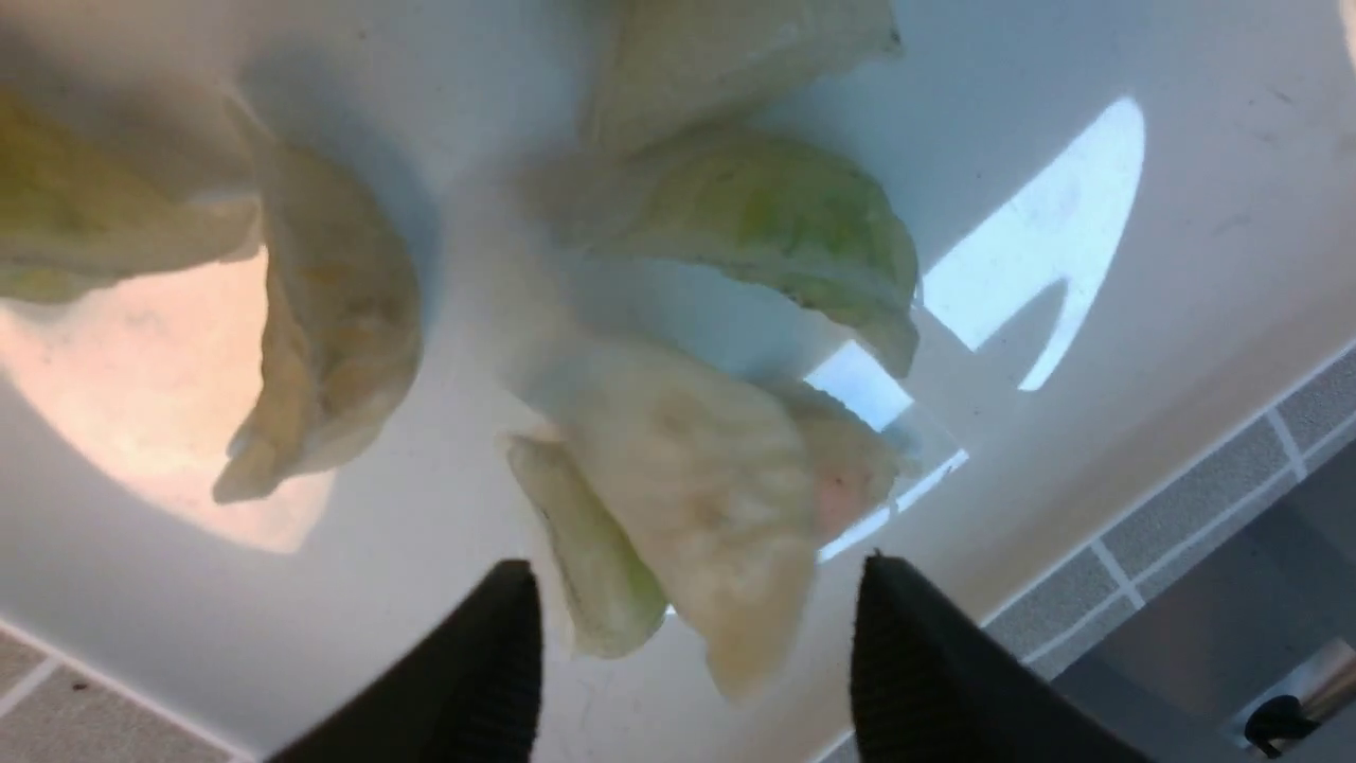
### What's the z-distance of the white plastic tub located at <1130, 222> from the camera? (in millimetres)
Roughly 171mm.

